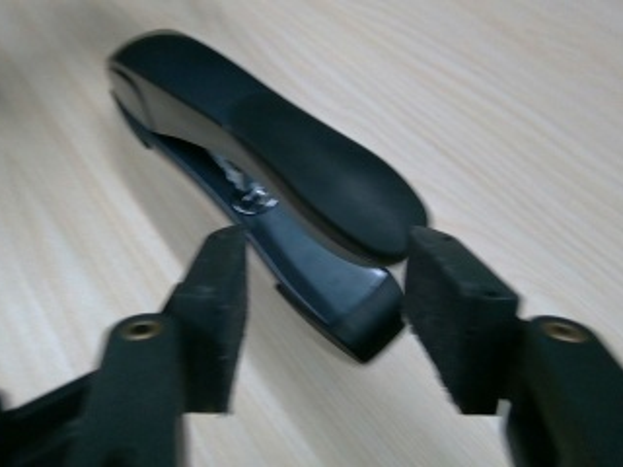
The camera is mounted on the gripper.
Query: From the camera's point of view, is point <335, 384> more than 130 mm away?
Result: yes
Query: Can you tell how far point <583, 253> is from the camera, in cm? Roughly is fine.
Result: Estimated at 25 cm.
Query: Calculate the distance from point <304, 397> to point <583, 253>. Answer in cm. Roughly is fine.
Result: Estimated: 18 cm.
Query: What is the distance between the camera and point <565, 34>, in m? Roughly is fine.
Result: 0.33 m, roughly.
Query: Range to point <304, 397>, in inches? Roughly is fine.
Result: I'd say 8 in.
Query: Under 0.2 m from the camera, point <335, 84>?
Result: no
